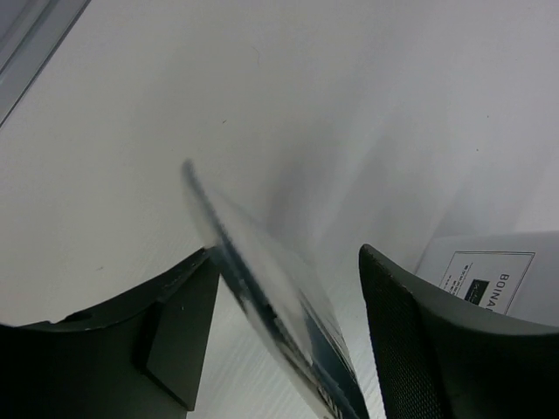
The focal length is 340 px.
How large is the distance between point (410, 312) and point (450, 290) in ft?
0.392

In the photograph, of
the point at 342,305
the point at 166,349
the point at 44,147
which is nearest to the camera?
the point at 166,349

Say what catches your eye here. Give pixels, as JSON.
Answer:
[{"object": "white flat tube", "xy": [262, 278]}]

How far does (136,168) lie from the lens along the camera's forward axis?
0.272 m

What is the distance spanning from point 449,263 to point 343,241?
7.7cm

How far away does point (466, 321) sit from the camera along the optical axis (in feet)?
0.231

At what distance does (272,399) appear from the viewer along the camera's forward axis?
250 mm

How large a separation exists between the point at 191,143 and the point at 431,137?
0.624ft

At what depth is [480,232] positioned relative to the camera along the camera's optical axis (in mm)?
258

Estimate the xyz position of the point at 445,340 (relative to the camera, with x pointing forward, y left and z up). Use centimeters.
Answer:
(6.7, -3.2, -2.6)

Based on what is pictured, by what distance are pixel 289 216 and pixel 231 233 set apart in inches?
1.82

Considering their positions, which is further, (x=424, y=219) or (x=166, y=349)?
(x=424, y=219)

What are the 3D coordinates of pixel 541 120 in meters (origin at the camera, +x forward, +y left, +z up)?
(0.265, -0.203, 0.070)

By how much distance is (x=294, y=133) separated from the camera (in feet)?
0.887

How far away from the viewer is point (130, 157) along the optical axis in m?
0.273

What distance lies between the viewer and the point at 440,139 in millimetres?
266

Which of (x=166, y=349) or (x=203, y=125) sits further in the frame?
(x=203, y=125)

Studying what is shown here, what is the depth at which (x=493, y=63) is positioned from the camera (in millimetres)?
271
